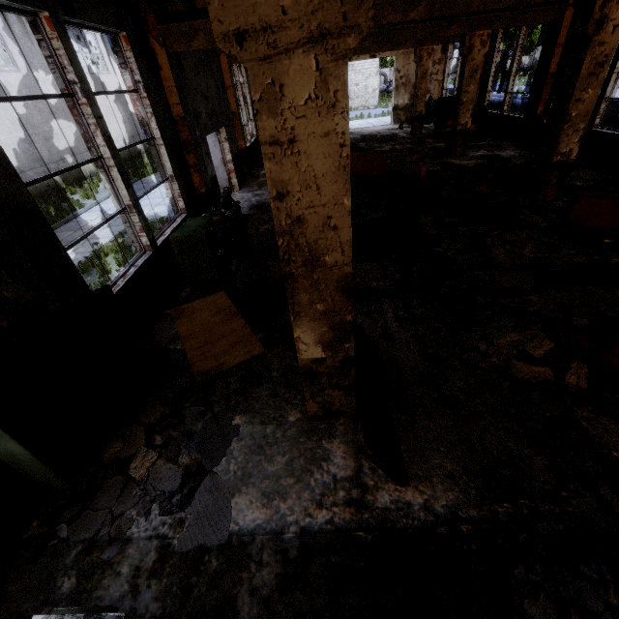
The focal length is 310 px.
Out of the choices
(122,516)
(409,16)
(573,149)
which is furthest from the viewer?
(573,149)

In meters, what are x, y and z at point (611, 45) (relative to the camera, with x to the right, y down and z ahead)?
(6.08, -5.30, 6.22)

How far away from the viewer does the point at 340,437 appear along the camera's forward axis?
3.43m

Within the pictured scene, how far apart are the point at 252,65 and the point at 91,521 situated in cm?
404

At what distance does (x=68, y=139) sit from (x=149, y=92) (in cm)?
1532

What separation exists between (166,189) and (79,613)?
7.03 m

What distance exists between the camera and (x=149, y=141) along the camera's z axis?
20.7ft

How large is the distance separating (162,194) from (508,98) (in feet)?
53.0

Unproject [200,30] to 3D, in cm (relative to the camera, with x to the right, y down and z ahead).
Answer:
(-214, -549, 609)

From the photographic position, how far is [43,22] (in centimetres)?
379

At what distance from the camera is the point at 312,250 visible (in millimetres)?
2324

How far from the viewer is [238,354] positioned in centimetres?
350

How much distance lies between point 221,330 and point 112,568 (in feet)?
7.86

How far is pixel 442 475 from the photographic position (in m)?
3.01

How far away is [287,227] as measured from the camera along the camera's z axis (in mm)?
2217

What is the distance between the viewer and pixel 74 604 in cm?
251

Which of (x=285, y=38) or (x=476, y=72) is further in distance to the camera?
(x=476, y=72)

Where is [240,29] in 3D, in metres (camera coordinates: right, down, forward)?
(-0.35, -1.44, 1.59)

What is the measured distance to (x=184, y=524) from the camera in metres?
2.90

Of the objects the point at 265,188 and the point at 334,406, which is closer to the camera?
the point at 334,406

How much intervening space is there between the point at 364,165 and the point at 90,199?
12110mm

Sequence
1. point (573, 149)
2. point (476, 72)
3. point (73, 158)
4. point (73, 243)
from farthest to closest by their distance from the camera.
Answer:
point (73, 158) → point (476, 72) → point (573, 149) → point (73, 243)

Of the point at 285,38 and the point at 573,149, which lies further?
the point at 573,149
